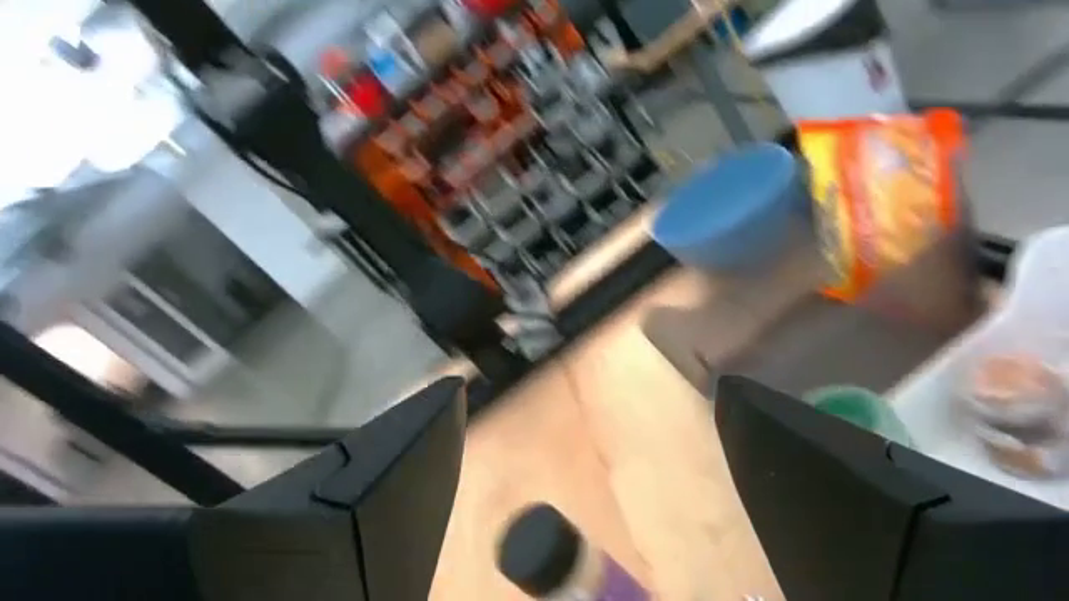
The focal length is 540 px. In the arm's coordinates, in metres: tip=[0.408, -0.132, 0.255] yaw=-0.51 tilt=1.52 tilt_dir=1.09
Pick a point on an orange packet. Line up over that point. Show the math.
Orange packet: pixel (877, 176)
Where the gripper would land: below the picture
Gap right in the picture ≈ 0.163 m
Gap up in the picture ≈ 0.246 m
Picture right, in the arm's axes = (cos(yaw), sin(yaw)) = (cos(-0.51), sin(-0.51)) = (0.873, -0.488)
Picture up, in the arm's axes = (-sin(yaw), cos(yaw)) = (0.488, 0.873)
Move = gap right · picture right + gap up · picture up = 0.163 · (0.873, -0.488) + 0.246 · (0.488, 0.873) = (0.262, 0.135) m
Target = tip + move = (0.408, -0.132) + (0.262, 0.135) = (0.670, 0.003) m
Length of the move = √(0.262² + 0.135²) = 0.295 m
Lined up before moving (within 0.02 m)? 0.295 ≥ 0.02, so no
